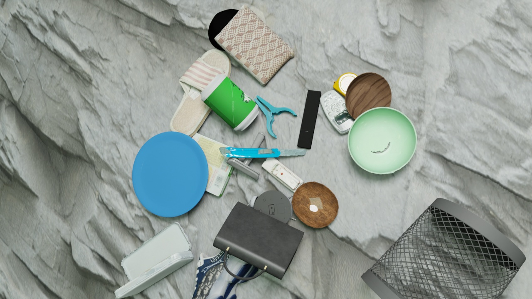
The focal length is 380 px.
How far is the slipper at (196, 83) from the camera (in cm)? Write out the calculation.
Opposite edges: (219, 50), (175, 131)
Actual size across the line of sight ≈ 24.8 cm
Apparent size = √((219 − 175)² + (131 − 50)²) = 92 px
Distance from the camera = focal length × actual size ÷ apparent size = 380 × 24.8 ÷ 92 = 102.4 cm
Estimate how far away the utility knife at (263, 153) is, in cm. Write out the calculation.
Opposite edges: (220, 152), (305, 154)
Actual size across the line of sight ≈ 21.1 cm
Apparent size = √((305 − 220)² + (154 − 152)²) = 85 px
Distance from the camera = focal length × actual size ÷ apparent size = 380 × 21.1 ÷ 85 = 94.3 cm
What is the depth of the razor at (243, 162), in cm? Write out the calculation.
Opposite edges: (264, 133), (241, 172)
Actual size across the line of sight ≈ 11.5 cm
Apparent size = √((264 − 241)² + (172 − 133)²) = 45 px
Distance from the camera = focal length × actual size ÷ apparent size = 380 × 11.5 ÷ 45 = 97.1 cm
